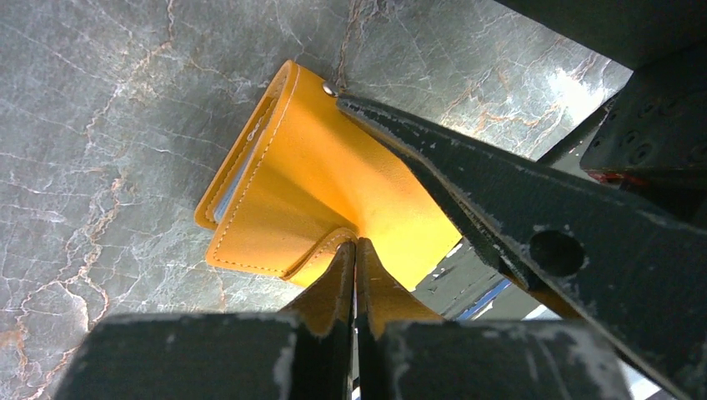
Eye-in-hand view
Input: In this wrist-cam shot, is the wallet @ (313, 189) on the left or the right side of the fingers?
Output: Looks like left.
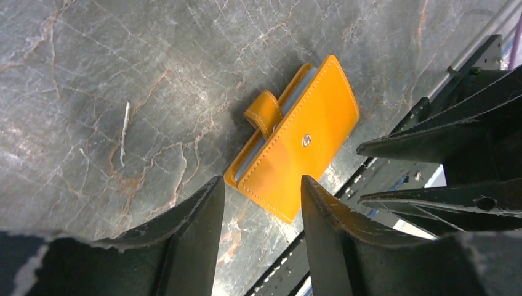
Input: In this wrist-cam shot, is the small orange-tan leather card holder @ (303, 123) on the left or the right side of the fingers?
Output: Looks like right.
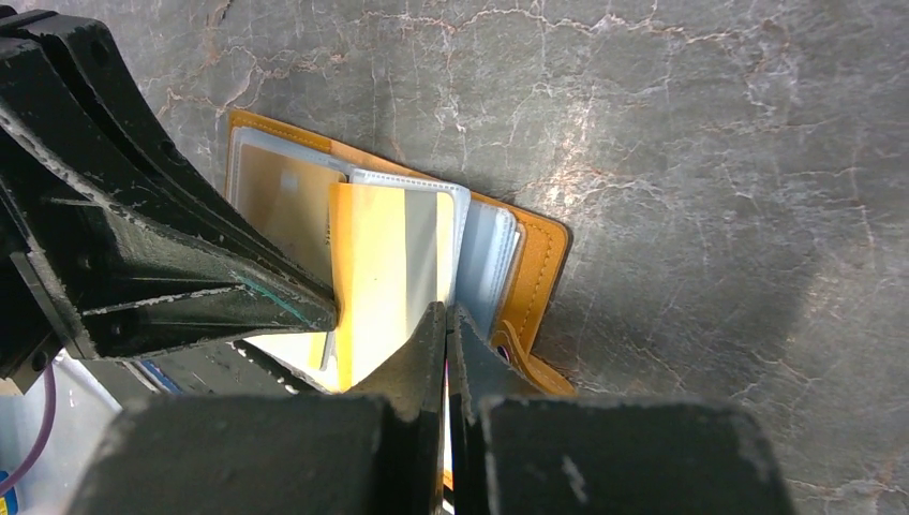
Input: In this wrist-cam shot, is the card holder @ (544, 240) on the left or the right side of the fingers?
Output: Looks like right.
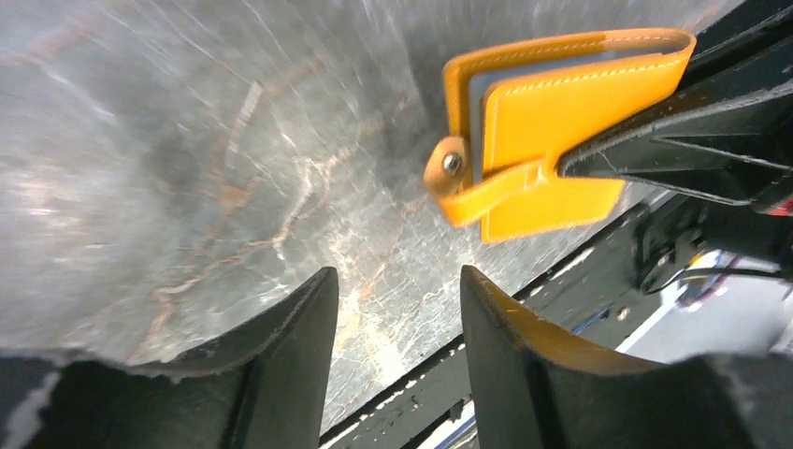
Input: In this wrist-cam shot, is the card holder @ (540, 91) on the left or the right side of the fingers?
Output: Looks like right.
